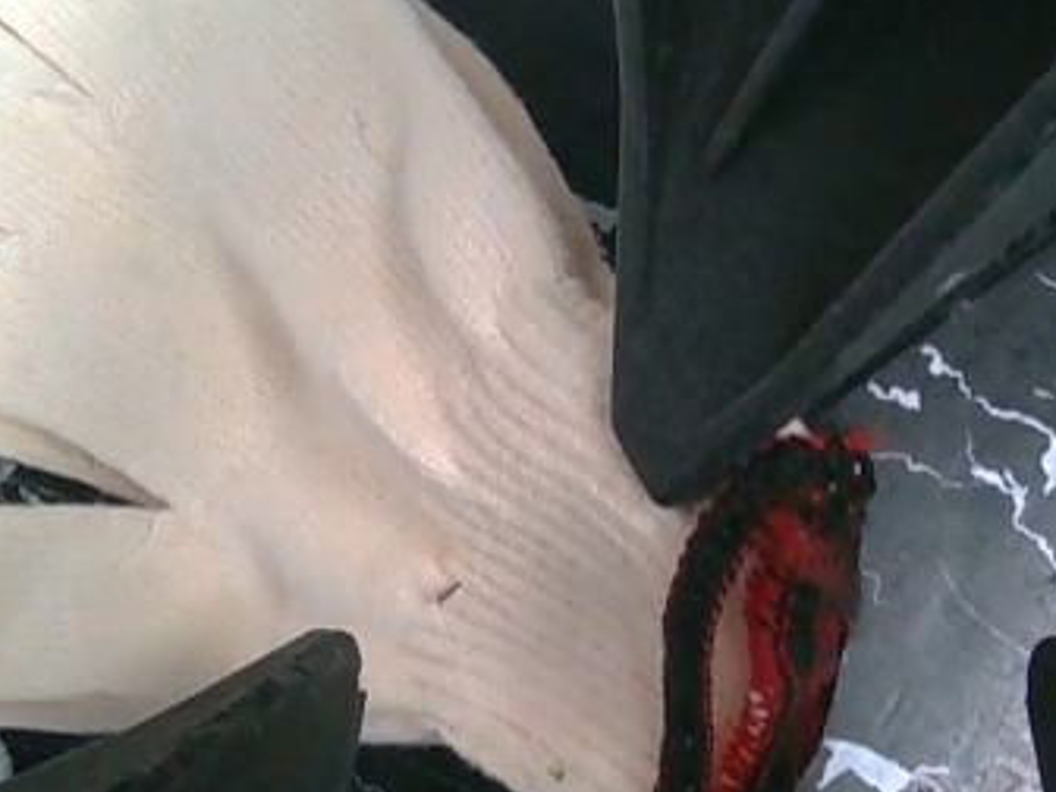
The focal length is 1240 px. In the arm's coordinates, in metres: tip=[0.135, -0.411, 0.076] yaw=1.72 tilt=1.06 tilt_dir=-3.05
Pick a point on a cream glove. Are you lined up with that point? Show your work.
Cream glove: at (117, 187)
Going straight down, the gripper lands at: (677, 674)
Error right in the picture ≈ -0.089 m
Error up in the picture ≈ 0.078 m
Picture right, in the arm's axes = (cos(yaw), sin(yaw)) = (cos(1.72), sin(1.72)) = (-0.149, 0.989)
Picture up, in the arm's axes = (-sin(yaw), cos(yaw)) = (-0.989, -0.149)
Move = error right × picture right + error up × picture up = -0.089 × (-0.149, 0.989) + 0.078 × (-0.989, -0.149) = (-0.064, -0.100) m
Target = tip + move = (0.135, -0.411) + (-0.064, -0.100) = (0.071, -0.511) m
Distance to move = √((-0.064)² + (-0.100)²) = 0.119 m
Lined up (within 0.02 m)? 0.119 ≥ 0.02, so no
